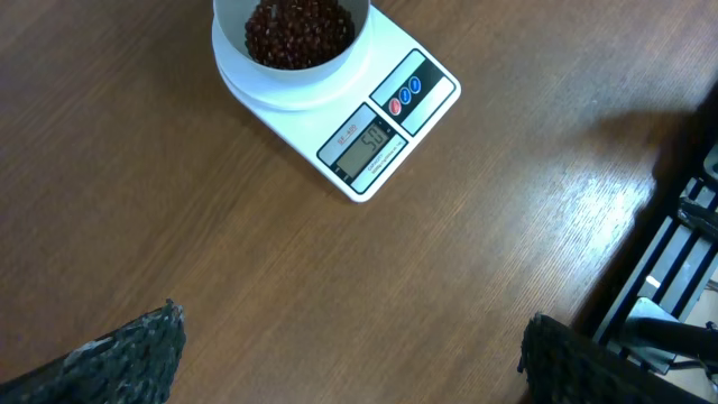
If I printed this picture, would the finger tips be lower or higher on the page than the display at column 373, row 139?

lower

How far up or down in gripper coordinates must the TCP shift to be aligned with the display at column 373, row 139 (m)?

0.022 metres down

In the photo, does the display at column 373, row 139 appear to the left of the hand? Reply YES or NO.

NO

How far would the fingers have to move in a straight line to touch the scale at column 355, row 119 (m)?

0.260 metres

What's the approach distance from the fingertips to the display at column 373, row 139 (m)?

0.253 metres

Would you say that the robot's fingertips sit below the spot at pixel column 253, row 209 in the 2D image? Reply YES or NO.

YES

